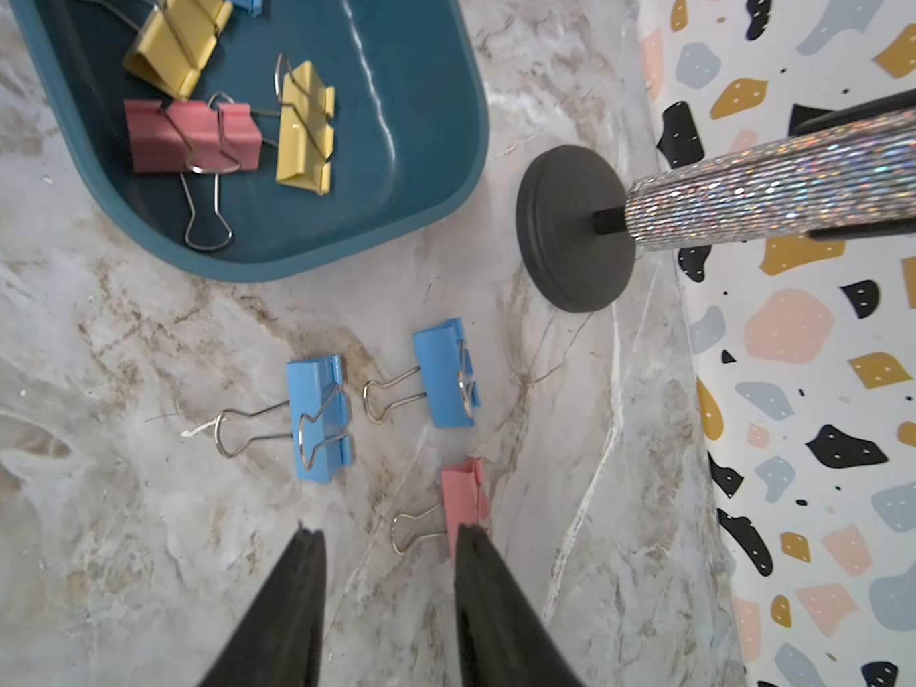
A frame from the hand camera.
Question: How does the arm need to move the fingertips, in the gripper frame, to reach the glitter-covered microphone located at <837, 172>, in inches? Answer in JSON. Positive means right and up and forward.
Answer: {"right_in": 6.3, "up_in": 2.0, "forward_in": 4.1}

